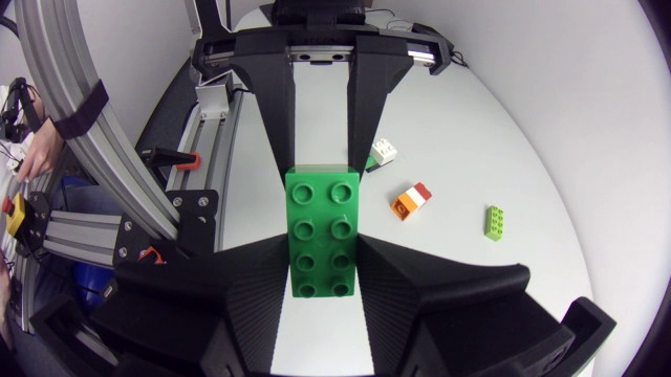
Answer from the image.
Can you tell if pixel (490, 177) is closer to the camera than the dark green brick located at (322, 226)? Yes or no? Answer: No.
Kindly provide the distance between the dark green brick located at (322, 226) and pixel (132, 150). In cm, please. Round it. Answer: Roughly 15 centimetres.
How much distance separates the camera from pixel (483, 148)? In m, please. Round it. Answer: Around 0.51 metres.
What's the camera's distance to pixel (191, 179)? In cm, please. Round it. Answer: Approximately 31 centimetres.
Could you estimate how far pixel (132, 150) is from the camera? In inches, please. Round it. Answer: 5 inches or so.
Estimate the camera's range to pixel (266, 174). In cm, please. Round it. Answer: Roughly 38 centimetres.
